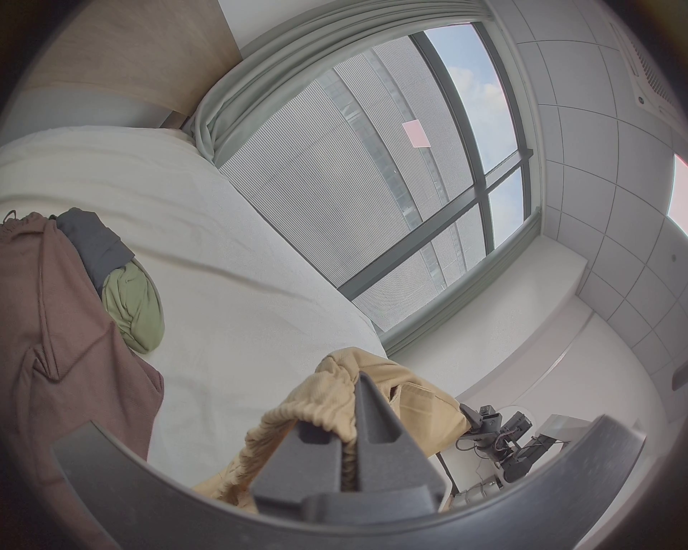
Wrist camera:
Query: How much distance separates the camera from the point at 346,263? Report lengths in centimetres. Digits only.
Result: 150.7
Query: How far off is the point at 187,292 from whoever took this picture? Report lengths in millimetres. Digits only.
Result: 303
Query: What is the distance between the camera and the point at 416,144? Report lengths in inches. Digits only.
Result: 43.2
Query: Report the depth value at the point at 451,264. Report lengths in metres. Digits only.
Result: 1.739
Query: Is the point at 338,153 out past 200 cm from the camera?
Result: No.
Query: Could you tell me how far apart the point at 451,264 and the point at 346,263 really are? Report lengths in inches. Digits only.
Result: 43.5
